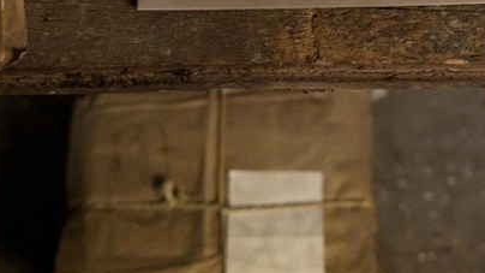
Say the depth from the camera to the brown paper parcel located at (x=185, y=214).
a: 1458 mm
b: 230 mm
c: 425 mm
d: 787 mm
d

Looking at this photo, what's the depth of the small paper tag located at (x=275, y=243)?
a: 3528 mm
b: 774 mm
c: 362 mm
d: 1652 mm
b

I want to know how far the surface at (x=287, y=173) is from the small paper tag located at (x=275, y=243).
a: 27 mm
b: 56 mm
b

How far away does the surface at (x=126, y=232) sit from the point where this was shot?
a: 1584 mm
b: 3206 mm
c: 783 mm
c

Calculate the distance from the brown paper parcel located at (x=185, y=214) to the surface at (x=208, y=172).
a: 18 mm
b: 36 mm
b

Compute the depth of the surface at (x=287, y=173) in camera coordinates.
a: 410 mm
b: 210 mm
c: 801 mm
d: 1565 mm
c

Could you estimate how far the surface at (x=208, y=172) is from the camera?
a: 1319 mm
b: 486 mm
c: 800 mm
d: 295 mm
c

